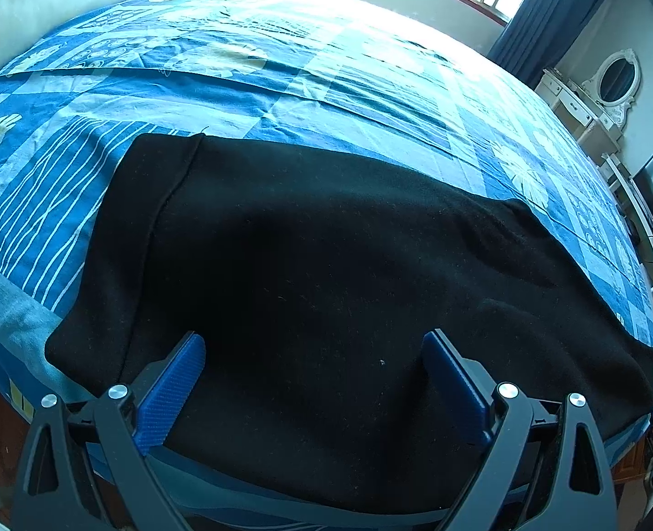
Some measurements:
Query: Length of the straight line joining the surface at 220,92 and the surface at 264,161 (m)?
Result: Roughly 0.148 metres.
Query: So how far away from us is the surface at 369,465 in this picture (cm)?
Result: Roughly 8.9 centimetres.
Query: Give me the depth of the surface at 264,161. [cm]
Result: Roughly 14.4 centimetres.
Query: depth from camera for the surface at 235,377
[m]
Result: Roughly 0.097 metres.
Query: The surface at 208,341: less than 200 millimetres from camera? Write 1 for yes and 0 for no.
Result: 1
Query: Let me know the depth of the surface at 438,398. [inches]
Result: Roughly 4.2 inches.
